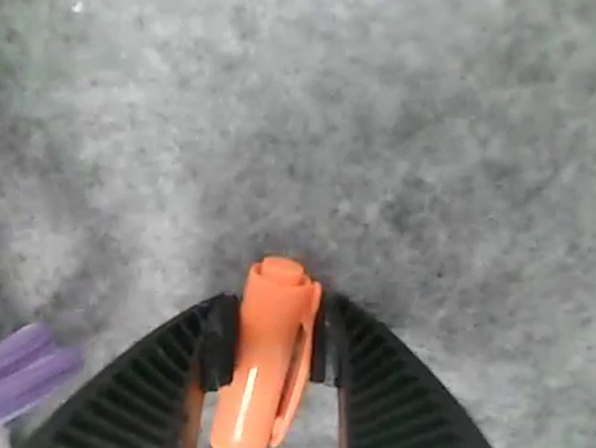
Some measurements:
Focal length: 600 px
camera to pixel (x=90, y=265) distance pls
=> 0.123 m
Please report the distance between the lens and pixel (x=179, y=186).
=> 0.117 m
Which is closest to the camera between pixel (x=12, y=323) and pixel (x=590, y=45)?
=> Pixel (x=590, y=45)
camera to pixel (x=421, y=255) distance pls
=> 0.116 m
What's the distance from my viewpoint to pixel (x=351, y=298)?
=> 0.120 m
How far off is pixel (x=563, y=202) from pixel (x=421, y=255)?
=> 0.028 m
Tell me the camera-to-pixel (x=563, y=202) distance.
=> 0.111 m
